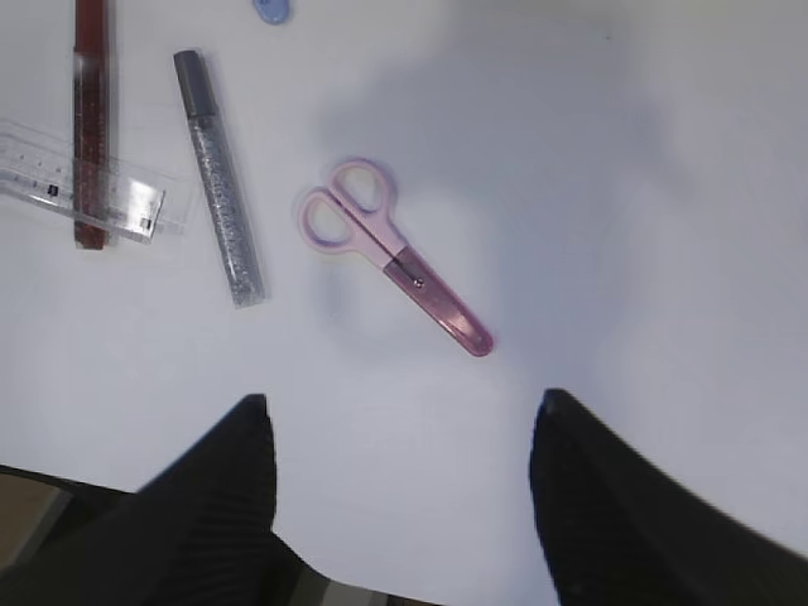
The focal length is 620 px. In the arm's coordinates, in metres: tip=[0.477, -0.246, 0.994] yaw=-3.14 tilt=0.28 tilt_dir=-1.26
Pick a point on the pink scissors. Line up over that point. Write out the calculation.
Pink scissors: pixel (393, 255)
Going straight down, the gripper lands at: (426, 266)
Offset right in the image ≈ -0.017 m
Offset up in the image ≈ 0.006 m
Image right, in the arm's axes = (cos(yaw), sin(yaw)) = (cos(-3.14), sin(-3.14)) = (-1.000, -0.002)
Image up, in the arm's axes = (-sin(yaw), cos(yaw)) = (0.002, -1.000)
Move = offset right × image right + offset up × image up = -0.017 × (-1.000, -0.002) + 0.006 × (0.002, -1.000) = (0.017, -0.006) m
Goal = tip + move = (0.477, -0.246) + (0.017, -0.006) = (0.494, -0.252) m
Length of the move = √(0.017² + (-0.006)²) = 0.018 m
Lined up before moving (within 0.02 m)? 0.018 < 0.02, so yes
